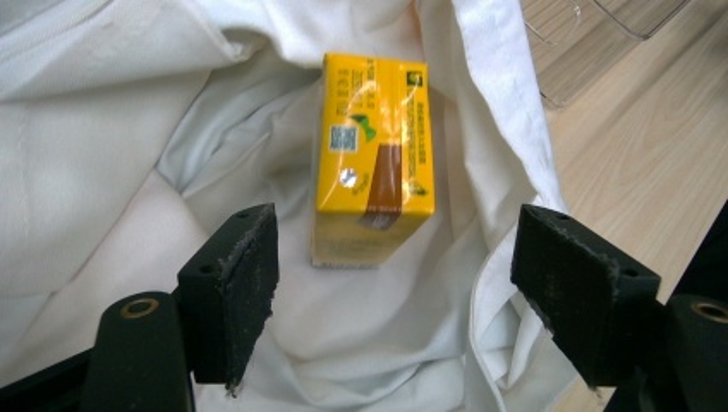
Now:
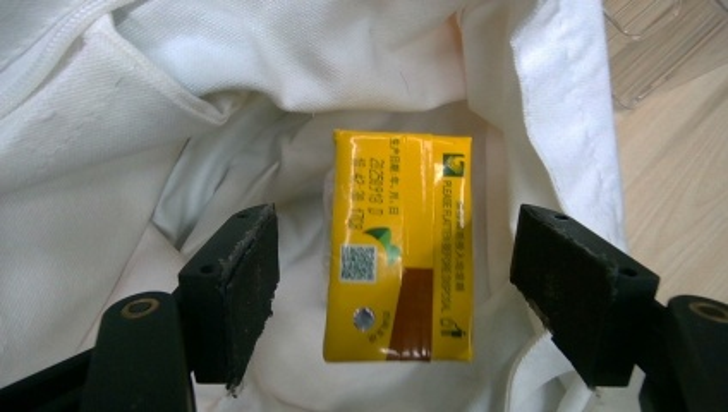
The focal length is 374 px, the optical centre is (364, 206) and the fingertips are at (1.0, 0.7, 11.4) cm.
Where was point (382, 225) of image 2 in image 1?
[362, 113]
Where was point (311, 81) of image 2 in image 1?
[304, 38]
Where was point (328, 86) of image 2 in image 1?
[318, 45]
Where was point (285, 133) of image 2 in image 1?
[276, 113]
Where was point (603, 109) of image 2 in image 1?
[526, 65]
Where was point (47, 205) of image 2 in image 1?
[78, 122]
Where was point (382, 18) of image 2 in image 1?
[359, 1]
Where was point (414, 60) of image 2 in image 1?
[384, 43]
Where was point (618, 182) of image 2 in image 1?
[546, 126]
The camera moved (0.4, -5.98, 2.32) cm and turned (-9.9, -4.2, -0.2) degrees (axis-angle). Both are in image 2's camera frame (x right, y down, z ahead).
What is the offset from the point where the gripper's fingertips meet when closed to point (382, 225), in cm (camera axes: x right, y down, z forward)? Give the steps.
In image 1: (362, 113)
Lens distortion: small
Without the rotation = (362, 113) rotated by (9.9, 4.2, 0.2) degrees = (391, 40)
Shift in y = 40 - 225 = -185 px
Pixels from centre = 40 - 206 = -166 px
Depth = (focal length × move down - pixels from centre × move ahead) / shift = (374 × (-5.98) - (-166) × 2.32) / (-185) = (-2236.52 - (-385.12)) / (-185) = -1851.4 / (-185) = 10.0 cm
Right of the camera = (x - centre x) × depth / focal length = (382 - 364) × 10.0 / 374 = 0.5 cm
Down from the camera = (y - centre y) × depth / focal length = (225 - 206) × 10.0 / 374 = 0.5 cm
Offset = (right, down, depth) - fingertips = (0.5, 0.5, 10.0) - (1.0, 0.7, 11.4) = (-0.5, -0.2, -1.4) cm
Is that point where the fingertips would close? yes
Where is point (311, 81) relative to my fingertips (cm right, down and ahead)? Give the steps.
In image 1: (304, 38)
Lens distortion: small
Without the rotation = (304, 38) rotated by (9.9, 4.2, 0.2) degrees = (328, -45)
Shift in y = -45 - 81 = -126 px
Pixels from centre = -45 - 206 = -251 px
Depth = (focal length × move down - pixels from centre × move ahead) / shift = (374 × (-5.98) - (-251) × 2.32) / (-126) = (-2236.52 - (-582.32)) / (-126) = -1654.2 / (-126) = 13.1 cm
Right of the camera = (x - centre x) × depth / focal length = (311 - 364) × 13.1 / 374 = -1.9 cm
Down from the camera = (y - centre y) × depth / focal length = (81 - 206) × 13.1 / 374 = -4.4 cm
Offset = (right, down, depth) - fingertips = (-1.9, -4.4, 13.1) - (1.0, 0.7, 11.4) = (-2.9, -5.1, 1.7) cm
Is that point where the fingertips would close? no
